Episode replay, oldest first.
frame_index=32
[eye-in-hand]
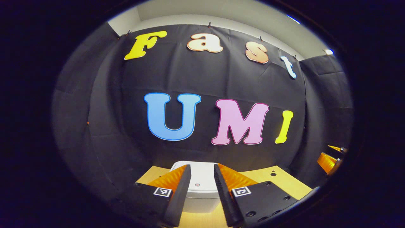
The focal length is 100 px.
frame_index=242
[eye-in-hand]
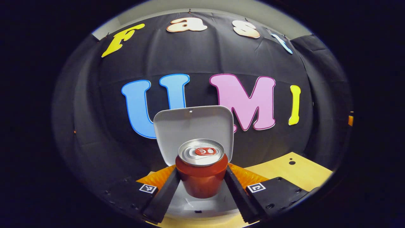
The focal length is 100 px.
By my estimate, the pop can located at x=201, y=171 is 4 in from the camera.
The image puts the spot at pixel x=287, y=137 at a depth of 20 in.
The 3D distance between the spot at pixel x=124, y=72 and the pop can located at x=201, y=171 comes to 22 in.
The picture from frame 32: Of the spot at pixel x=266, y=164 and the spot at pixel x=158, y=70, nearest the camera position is the spot at pixel x=158, y=70.
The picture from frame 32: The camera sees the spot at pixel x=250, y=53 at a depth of 20 in.
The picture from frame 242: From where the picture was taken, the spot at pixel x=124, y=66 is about 13 in away.
